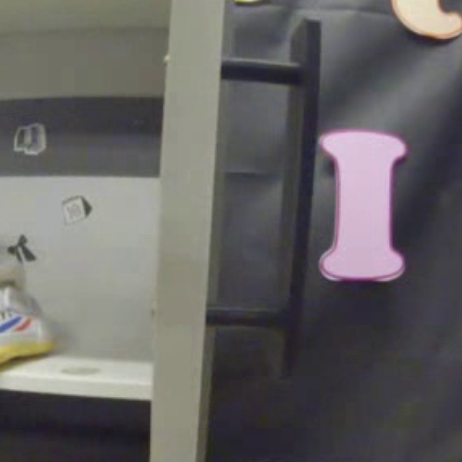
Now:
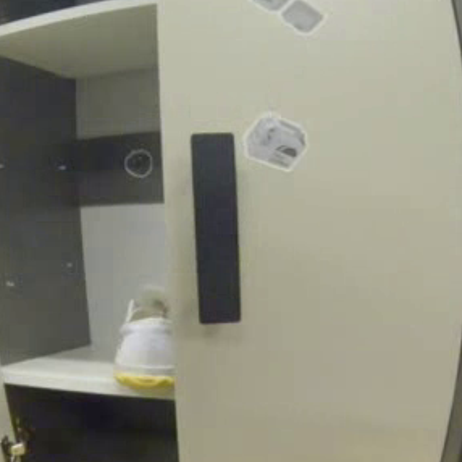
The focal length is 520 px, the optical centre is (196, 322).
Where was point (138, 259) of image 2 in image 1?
out of view
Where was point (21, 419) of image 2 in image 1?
out of view
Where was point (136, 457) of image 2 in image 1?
out of view
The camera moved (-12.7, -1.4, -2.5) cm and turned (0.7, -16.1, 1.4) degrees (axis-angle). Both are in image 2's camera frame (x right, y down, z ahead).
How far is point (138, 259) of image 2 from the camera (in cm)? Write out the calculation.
Match in image 1: out of view, so can't triangulate
Depth by eye ≈ 79.8 cm
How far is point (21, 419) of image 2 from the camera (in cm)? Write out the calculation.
Match in image 1: out of view, so can't triangulate
Depth by eye ≈ 60.2 cm
